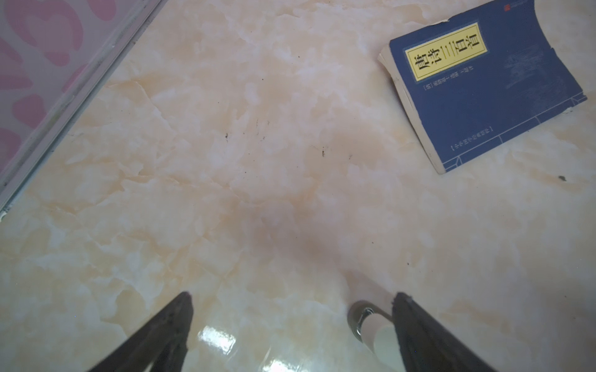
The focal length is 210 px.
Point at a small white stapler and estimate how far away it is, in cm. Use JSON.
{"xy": [371, 325], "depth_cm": 14.2}
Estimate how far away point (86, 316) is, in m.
0.164
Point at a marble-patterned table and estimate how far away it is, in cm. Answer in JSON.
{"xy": [258, 161], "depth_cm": 19.9}
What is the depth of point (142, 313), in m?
0.166
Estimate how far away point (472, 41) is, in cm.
21.4
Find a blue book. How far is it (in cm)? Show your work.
Position in the image: (483, 90)
Endpoints: (450, 18), (513, 138)
Apparent size = √((513 - 450)² + (138 - 18)²) = 136 px
Physical size ≈ 12.8 cm
Depth = focal length × physical size / apparent size = 210 × 12.8 / 136 = 19.8 cm
